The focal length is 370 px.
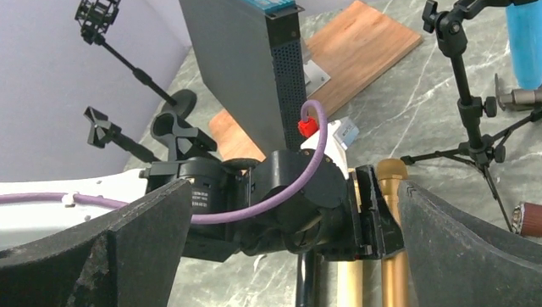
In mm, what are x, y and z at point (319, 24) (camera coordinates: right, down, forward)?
(115, -302, 842)

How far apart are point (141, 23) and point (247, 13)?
0.709 metres

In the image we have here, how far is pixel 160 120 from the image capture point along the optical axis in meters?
0.512

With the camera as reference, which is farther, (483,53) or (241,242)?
(483,53)

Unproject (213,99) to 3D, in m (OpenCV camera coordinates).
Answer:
(-0.137, -0.132, 0.911)

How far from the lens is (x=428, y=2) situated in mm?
294

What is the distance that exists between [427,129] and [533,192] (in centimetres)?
17.2

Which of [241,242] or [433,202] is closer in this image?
[433,202]

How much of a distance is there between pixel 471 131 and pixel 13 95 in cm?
88.2

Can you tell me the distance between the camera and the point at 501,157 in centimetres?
40.8

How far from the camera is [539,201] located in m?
0.415

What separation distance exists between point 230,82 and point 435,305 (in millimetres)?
610

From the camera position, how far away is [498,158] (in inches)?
16.10

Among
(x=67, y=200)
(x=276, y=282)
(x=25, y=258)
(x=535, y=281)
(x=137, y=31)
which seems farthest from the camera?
(x=137, y=31)

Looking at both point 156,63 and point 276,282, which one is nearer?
point 276,282

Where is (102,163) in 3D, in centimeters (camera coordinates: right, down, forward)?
(-42.2, 2.4, 97.3)

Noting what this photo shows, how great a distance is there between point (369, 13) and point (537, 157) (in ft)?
1.464

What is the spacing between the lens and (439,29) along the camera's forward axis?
0.288m

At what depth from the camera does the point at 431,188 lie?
0.499 meters

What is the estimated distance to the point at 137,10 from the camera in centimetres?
104.8

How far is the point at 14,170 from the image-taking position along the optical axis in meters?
0.826

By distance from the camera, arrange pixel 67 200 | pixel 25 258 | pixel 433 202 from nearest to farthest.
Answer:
pixel 25 258 < pixel 433 202 < pixel 67 200

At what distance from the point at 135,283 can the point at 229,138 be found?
26.67 inches
